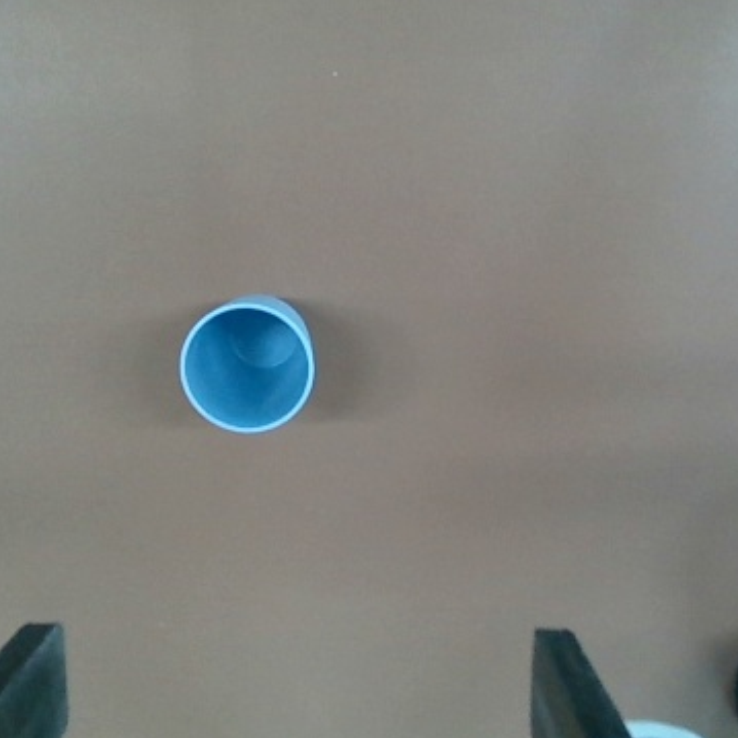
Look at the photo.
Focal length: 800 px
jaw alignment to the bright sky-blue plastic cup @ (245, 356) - 2.6 in left and 0.6 in up
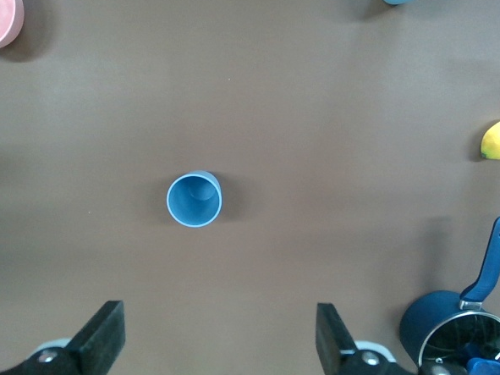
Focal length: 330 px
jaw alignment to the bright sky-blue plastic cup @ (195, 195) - 2.8 in left and 0.3 in up
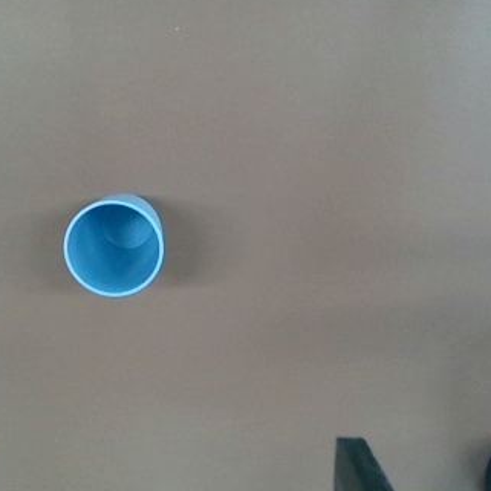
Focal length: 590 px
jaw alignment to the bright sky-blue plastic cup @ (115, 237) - 2.8 in left and 0.5 in up
